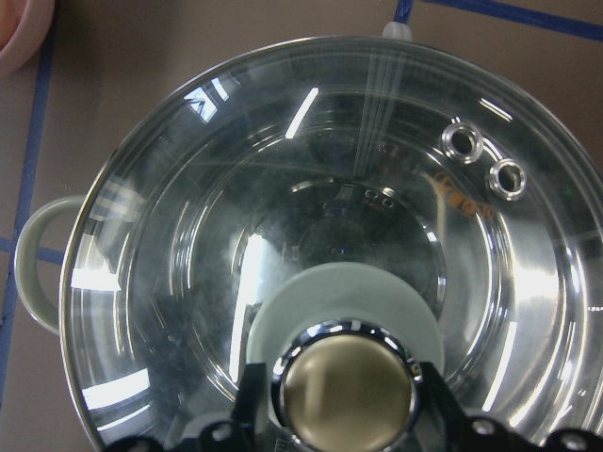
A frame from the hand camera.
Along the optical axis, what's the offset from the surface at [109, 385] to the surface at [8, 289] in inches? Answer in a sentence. The surface at [8, 289] is farther by 5.1 in.
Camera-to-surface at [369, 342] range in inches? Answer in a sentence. Its depth is about 5.4 in.
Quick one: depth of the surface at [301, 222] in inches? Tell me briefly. Close to 10.6 in.
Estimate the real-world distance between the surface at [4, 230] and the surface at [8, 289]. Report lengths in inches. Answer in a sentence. They're about 1.8 in apart.
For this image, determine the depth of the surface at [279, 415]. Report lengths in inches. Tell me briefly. Depth: 5.4 in.
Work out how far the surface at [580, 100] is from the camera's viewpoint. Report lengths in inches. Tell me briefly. Somewhere near 11.6 in.
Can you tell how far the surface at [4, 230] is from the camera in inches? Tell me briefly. Depth: 12.7 in.
